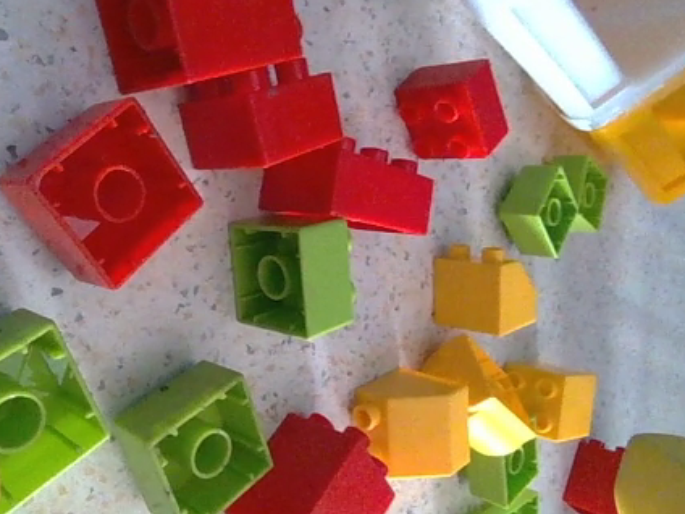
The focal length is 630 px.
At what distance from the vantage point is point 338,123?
0.574 feet

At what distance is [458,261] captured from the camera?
0.869 ft

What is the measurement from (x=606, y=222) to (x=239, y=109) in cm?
32.1

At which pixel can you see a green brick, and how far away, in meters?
[191,446], 0.161 meters

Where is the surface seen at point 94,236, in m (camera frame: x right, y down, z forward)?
(-0.057, -0.005, 0.141)

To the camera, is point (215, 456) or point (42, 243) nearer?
point (42, 243)

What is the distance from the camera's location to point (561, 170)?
0.30 metres

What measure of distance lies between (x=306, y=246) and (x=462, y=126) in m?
0.09

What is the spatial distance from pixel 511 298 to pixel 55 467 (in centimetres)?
18.4

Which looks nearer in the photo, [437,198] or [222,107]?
[222,107]

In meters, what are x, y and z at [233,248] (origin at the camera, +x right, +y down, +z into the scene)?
(-0.033, -0.003, 0.189)

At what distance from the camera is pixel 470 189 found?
29.0 centimetres

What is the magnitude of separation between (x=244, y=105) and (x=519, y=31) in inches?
5.33

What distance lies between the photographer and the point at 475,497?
0.30 meters

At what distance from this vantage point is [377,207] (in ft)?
0.63

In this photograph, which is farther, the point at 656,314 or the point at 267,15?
the point at 656,314

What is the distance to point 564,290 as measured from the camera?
1.225ft

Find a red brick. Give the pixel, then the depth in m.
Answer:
(312, 500), 0.185 m

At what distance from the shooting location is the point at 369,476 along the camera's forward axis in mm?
200
